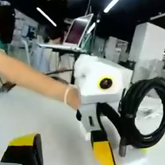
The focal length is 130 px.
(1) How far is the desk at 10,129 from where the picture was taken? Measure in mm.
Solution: It's about 260mm away.
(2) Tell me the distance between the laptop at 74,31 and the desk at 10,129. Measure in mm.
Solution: roughly 862mm
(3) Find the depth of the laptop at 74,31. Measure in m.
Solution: Depth: 0.968m.
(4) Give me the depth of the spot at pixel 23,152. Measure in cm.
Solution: About 7.8cm.
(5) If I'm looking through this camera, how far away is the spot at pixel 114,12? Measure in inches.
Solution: The depth is 180.2in.
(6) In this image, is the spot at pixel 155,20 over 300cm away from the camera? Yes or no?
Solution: yes
